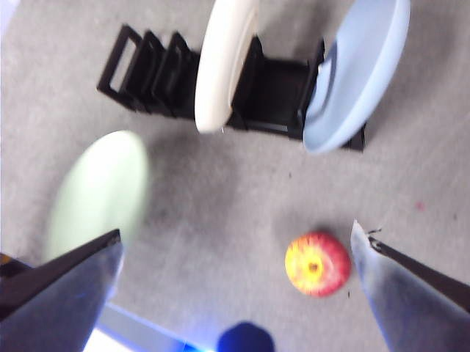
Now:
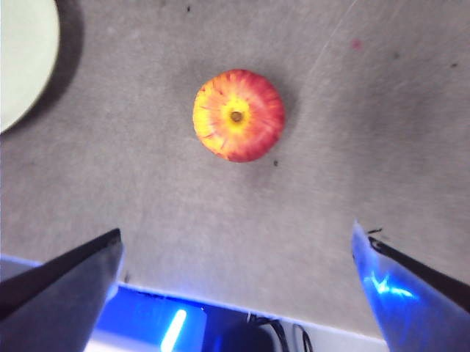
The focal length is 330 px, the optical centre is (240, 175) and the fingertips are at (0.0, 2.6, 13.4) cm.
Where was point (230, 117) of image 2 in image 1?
[308, 267]
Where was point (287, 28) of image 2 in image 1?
[362, 191]
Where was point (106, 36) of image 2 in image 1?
[236, 192]
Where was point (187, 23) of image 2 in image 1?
[289, 185]
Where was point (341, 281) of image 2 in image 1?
out of view
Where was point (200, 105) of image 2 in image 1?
[289, 256]
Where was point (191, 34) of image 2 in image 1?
[291, 192]
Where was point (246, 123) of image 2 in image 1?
[319, 272]
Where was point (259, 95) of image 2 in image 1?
[329, 255]
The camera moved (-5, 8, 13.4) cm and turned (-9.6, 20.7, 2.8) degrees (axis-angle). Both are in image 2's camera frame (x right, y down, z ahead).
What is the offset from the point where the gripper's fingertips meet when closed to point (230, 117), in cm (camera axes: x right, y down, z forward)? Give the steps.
Same point in image 1: (308, 267)
Lens distortion: small
Corrected for the turn = (308, 267) rotated by (9.6, -20.7, -2.8) degrees = (190, 208)
Parallax in y = 208 - 117 = 91 px
Pixels from centre = 208 - 175 = 33 px
Depth = (focal length · move down - pixels from centre · move ahead) / parallax = (330 · 8 - 33 · 13.4) / 91 = (2640 - 442.2) / 91 = 2197.8 / 91 = 24.2 cm
Right of the camera = (x - centre x) · depth / focal length = (230 - 240) · 24.2 / 330 = -0.7 cm
Down from the camera = (y - centre y) · depth / focal length = (117 - 175) · 24.2 / 330 = -4.3 cm
Offset = (right, down, depth) - fingertips = (-0.7, -4.3, 24.2) - (0.0, 2.6, 13.4) = (-0.7, -6.9, 10.8) cm
Is that point where the fingertips would close? no
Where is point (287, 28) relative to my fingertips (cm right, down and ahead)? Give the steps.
Same point in image 1: (362, 191)
Lens distortion: small
Corrected for the turn = (362, 191) rotated by (9.6, -20.7, -2.8) degrees = (237, 133)
Parallax in y = 133 - 28 = 105 px
Pixels from centre = 133 - 175 = -42 px
Depth = (focal length · move down - pixels from centre · move ahead) / parallax = (330 · 8 - (-42) · 13.4) / 105 = (2640 - (-562.8)) / 105 = 3202.8 / 105 = 30.5 cm
Right of the camera ≈ 4.3 cm
Down from the camera ≈ -13.4 cm
Offset = (right, down, depth) - fingertips = (4.3, -13.4, 30.5) - (0.0, 2.6, 13.4) = (4.3, -16.0, 17.1) cm
Is that point where the fingertips would close? no
